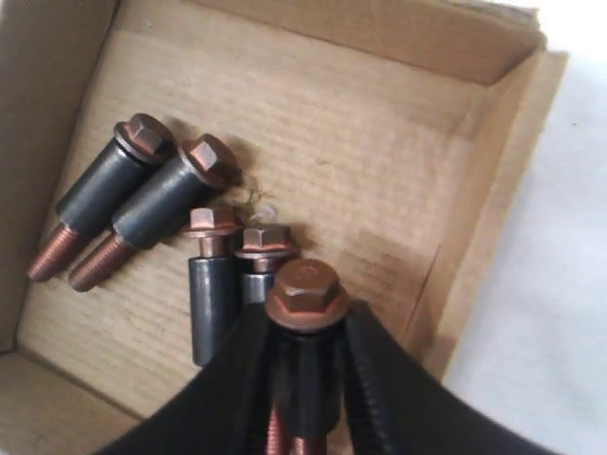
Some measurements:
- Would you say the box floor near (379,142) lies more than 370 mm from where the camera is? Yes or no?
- no
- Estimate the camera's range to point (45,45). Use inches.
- 6.2 in
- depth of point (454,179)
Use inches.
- 5.7 in
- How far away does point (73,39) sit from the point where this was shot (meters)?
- 0.166 m
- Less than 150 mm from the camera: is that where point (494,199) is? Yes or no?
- yes
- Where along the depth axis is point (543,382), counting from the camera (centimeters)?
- 14.0 cm
